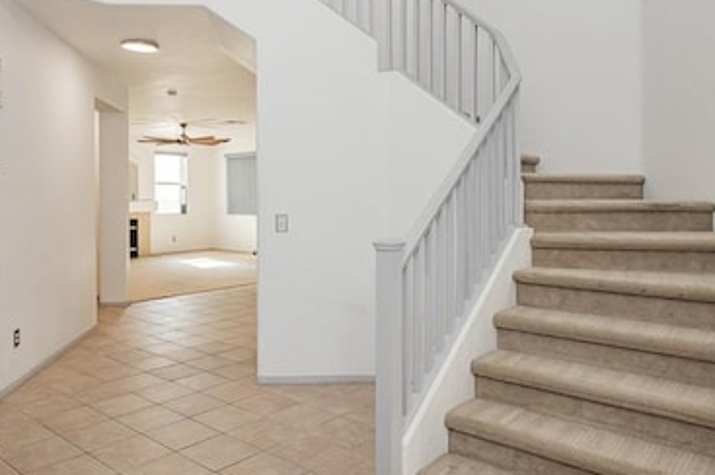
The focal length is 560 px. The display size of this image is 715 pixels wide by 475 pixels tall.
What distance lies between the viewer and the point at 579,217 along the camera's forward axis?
3556 millimetres

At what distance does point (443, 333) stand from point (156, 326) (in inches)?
156

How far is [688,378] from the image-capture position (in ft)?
8.09

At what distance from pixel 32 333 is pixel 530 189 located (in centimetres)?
376

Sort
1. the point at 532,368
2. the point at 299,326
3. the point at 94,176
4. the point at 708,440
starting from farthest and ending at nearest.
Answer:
the point at 94,176 > the point at 299,326 > the point at 532,368 > the point at 708,440

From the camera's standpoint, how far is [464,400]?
2.74 m

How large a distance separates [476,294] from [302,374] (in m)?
1.75

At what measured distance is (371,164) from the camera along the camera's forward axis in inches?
160

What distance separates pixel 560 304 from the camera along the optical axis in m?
3.01

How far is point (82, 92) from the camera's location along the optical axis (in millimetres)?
4874

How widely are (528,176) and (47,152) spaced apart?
3591 mm

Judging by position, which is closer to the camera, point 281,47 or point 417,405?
point 417,405

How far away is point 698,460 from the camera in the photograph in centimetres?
220

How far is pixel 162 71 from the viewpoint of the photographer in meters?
5.58

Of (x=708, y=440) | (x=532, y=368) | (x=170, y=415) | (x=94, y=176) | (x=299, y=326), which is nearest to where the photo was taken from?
(x=708, y=440)

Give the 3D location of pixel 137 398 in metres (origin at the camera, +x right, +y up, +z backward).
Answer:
(-1.50, -1.09, -3.73)

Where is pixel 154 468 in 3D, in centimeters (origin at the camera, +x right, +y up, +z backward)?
(-103, -116, -280)

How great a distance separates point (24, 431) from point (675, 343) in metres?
3.34

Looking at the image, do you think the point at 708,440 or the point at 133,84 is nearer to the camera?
the point at 708,440

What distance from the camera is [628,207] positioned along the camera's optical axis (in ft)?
11.7

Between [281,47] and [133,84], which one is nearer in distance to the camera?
[281,47]

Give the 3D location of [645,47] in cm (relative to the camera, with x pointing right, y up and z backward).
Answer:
(216, 146, -451)

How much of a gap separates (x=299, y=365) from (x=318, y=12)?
2.56m
